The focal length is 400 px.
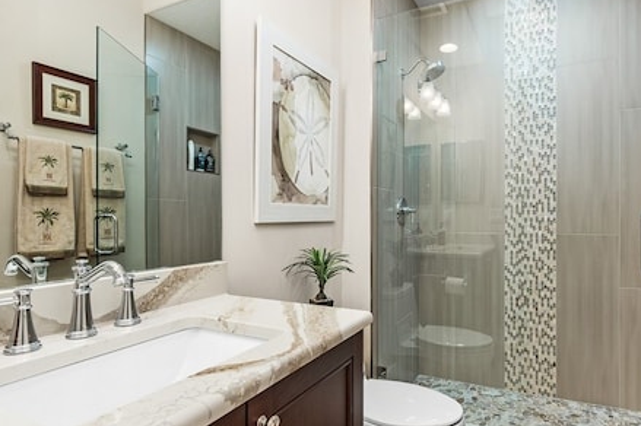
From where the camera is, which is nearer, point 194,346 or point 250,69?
point 194,346

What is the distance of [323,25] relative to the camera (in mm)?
2017

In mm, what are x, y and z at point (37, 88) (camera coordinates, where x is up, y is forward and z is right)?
(267, 957, -598)

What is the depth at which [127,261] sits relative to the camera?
1.15 metres

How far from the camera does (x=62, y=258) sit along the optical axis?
3.27 feet

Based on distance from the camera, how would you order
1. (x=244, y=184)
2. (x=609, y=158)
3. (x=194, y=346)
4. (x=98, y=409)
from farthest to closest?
(x=609, y=158)
(x=244, y=184)
(x=194, y=346)
(x=98, y=409)

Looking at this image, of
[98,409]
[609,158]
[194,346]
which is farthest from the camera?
[609,158]

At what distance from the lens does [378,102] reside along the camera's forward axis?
2.14 m

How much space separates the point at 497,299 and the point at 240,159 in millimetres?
1524

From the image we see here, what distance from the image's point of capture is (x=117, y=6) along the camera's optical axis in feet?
3.74

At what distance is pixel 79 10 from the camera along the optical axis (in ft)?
3.44

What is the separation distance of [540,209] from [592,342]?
0.82 meters

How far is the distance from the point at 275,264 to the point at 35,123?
0.93m

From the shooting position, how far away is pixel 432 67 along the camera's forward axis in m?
2.14

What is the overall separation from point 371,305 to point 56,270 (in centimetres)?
143

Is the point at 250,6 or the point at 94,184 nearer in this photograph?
the point at 94,184

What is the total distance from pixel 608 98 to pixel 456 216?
1.08 m

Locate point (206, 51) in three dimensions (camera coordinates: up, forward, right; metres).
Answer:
(0.53, 1.39, -0.36)

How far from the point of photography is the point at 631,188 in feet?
6.48

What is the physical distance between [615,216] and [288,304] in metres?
1.94

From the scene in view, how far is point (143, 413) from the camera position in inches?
21.5

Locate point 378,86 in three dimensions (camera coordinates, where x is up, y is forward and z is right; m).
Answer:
(0.68, 2.14, 0.33)

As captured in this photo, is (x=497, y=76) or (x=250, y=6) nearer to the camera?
(x=250, y=6)
